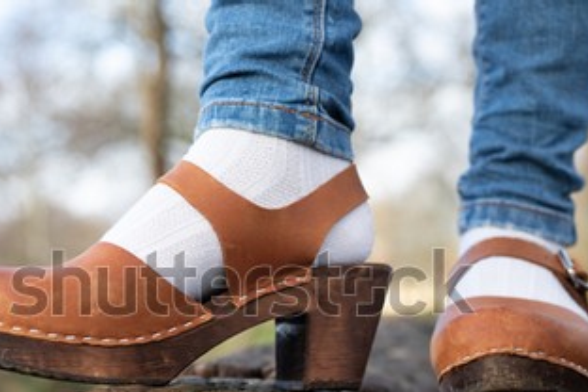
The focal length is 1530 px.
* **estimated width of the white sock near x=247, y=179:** 0.08 m
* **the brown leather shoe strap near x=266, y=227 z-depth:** 0.87 m
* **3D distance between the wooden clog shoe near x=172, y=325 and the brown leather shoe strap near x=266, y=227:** 0.08 m
